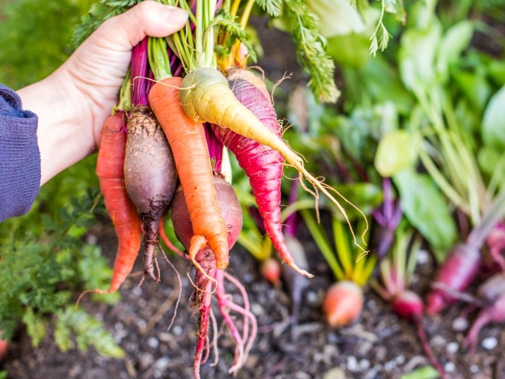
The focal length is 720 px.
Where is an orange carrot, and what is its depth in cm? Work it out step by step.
Location: (192, 170)
Edges: (165, 78), (221, 268)
Size in pixels = √((221 − 165)² + (268 − 78)²) = 198 px
Real size ≈ 12.8 cm
Depth = focal length × real size ÷ size in pixels = 720 × 12.8 ÷ 198 = 46.5 cm
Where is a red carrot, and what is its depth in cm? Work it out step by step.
Location: (260, 165)
Edges: (240, 78), (297, 271)
Size in pixels = √((297 − 240)² + (271 − 78)²) = 201 px
Real size ≈ 13.4 cm
Depth = focal length × real size ÷ size in pixels = 720 × 13.4 ÷ 201 = 48.0 cm
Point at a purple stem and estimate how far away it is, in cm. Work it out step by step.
Location: (387, 218)
Edges: (385, 255), (390, 178)
Size in pixels = √((390 − 385)² + (255 − 178)²) = 77 px
Real size ≈ 7.8 cm
Depth = focal length × real size ÷ size in pixels = 720 × 7.8 ÷ 77 = 72.9 cm
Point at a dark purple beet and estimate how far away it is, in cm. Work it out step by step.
Location: (149, 177)
Edges: (143, 107), (155, 281)
Size in pixels = √((155 − 143)² + (281 − 107)²) = 174 px
Real size ≈ 11.6 cm
Depth = focal length × real size ÷ size in pixels = 720 × 11.6 ÷ 174 = 48.0 cm
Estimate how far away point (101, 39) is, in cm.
50.8
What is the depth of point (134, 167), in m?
0.47
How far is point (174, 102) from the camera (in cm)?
47.0
